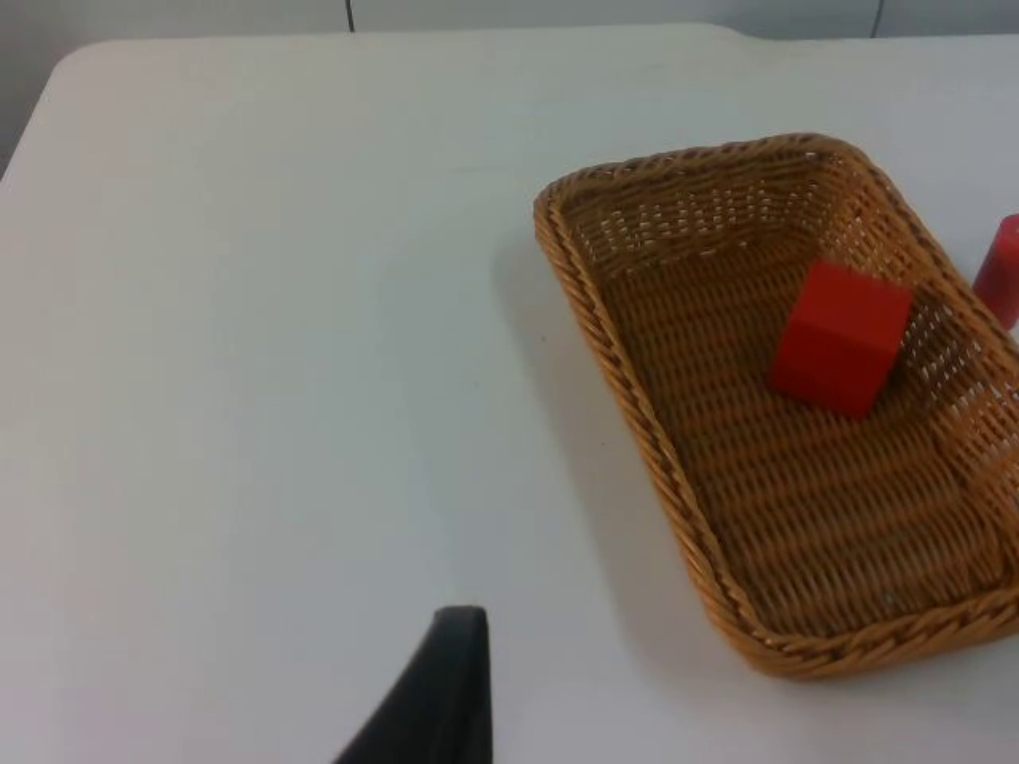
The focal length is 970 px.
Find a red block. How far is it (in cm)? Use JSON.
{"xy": [847, 322], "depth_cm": 45.8}
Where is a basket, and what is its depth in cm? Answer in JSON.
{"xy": [851, 548], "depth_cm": 44.0}
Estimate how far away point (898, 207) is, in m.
0.522
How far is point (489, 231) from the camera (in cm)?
60.2
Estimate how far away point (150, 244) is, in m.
0.591
